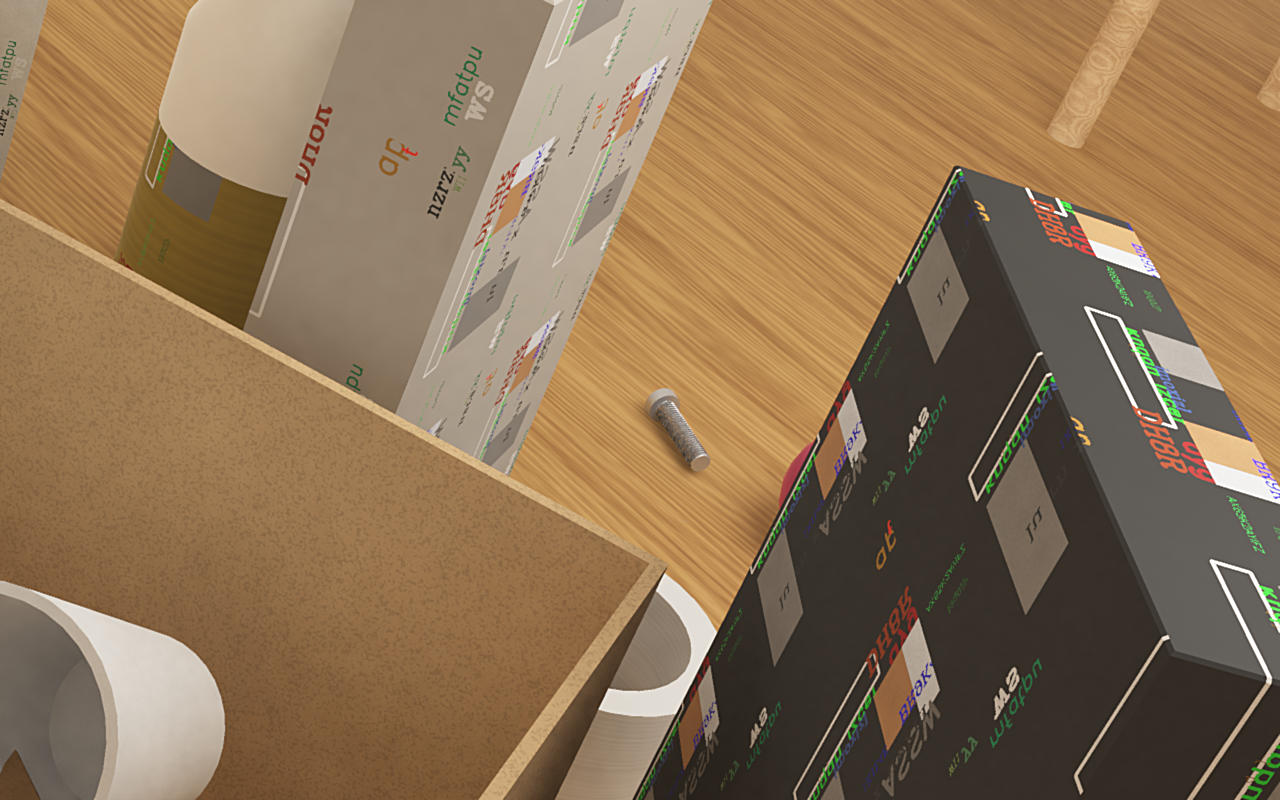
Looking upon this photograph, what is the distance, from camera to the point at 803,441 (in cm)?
104.6

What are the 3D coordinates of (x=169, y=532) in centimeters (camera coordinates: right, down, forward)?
(-13.8, 3.9, 63.7)

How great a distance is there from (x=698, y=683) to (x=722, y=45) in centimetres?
89.6

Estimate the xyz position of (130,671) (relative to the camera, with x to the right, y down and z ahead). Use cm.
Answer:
(-12.1, 6.5, 51.6)

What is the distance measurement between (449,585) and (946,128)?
0.96 meters

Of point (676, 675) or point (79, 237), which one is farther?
point (79, 237)

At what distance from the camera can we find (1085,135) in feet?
5.14

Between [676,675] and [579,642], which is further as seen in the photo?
[676,675]

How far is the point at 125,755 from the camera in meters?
0.50

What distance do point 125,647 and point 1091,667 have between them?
0.781 ft

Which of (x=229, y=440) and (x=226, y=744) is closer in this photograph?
(x=229, y=440)

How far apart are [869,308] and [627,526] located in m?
0.33

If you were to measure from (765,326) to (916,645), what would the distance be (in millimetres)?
648

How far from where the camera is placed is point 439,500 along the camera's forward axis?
0.60 m

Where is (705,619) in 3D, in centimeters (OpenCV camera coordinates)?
(2.4, 8.1, 79.9)

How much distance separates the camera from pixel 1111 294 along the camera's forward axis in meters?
0.52

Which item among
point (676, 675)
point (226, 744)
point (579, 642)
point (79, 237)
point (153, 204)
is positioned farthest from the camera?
point (79, 237)

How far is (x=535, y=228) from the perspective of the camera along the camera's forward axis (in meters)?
0.68

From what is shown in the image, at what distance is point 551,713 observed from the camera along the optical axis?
20.37 inches

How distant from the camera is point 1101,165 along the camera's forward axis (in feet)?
5.12

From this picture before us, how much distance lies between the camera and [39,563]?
0.66m

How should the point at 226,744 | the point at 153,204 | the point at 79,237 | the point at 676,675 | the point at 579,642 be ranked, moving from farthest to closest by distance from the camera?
the point at 79,237 > the point at 676,675 > the point at 153,204 > the point at 226,744 > the point at 579,642

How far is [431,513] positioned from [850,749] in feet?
0.49
